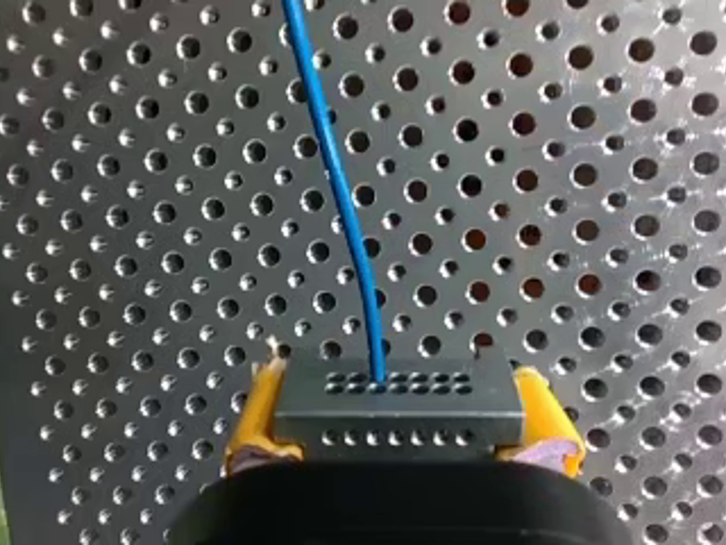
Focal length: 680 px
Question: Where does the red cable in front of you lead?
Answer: The cable is blue, not red, and it leads to the grey block with holes between your fingers.

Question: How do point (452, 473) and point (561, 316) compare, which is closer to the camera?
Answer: Point (452, 473).

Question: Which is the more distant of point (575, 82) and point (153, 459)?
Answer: Point (153, 459).

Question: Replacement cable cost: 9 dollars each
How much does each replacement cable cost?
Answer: 9 dollars

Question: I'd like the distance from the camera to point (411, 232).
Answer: About 10.1 inches.

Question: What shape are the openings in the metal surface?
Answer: Round

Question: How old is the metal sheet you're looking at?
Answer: I can't tell its age.

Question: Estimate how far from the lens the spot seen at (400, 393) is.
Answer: About 4.2 inches.

